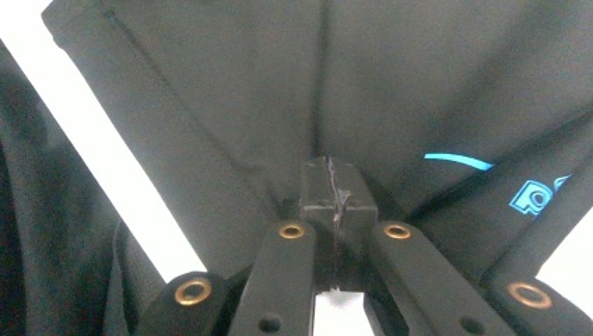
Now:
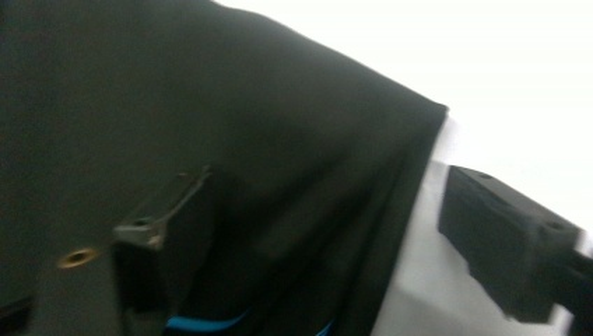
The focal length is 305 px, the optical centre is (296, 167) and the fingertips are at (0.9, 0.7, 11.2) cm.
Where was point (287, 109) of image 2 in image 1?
[548, 4]
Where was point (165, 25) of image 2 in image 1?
out of view
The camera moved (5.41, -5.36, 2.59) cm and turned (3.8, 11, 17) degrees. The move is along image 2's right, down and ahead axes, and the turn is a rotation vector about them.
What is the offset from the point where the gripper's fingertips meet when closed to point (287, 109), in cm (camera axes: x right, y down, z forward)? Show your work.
Same point in image 1: (548, 4)
Lens distortion: small
With the camera's turn undone = (548, 4) rotated by (-3.8, -11, -17) degrees = (411, -4)
Disparity in x = 411 - 287 = 124 px
Pixels from centre = 411 - 296 = 115 px
Depth = (focal length * move right - pixels from centre * move ahead) / disparity = (305 * 5.41 - 115 * 2.59) / 124 = (1650.05 - 297.85) / 124 = 1352.2 / 124 = 10.9 cm
Right of the camera = (x - centre x) * depth / focal length = (287 - 296) * 10.9 / 305 = -0.3 cm
Down from the camera = (y - centre y) * depth / focal length = (109 - 167) * 10.9 / 305 = -2.1 cm
Offset = (right, down, depth) - fingertips = (-0.3, -2.1, 10.9) - (0.9, 0.7, 11.2) = (-1.2, -2.8, -0.3) cm
Is that point where the fingertips would close? no
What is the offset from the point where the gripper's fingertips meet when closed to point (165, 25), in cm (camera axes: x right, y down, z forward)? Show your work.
Same point in image 1: out of view, so can't triangulate
Depth ~ 13.9 cm
Right of the camera = (x - centre x) * depth / focal length = (165 - 296) * 13.9 / 305 = -6.0 cm
Down from the camera = (y - centre y) * depth / focal length = (25 - 167) * 13.9 / 305 = -6.5 cm
Offset = (right, down, depth) - fingertips = (-6.0, -6.5, 13.9) - (0.9, 0.7, 11.2) = (-6.9, -7.2, 2.7) cm
Is that point where the fingertips would close? no
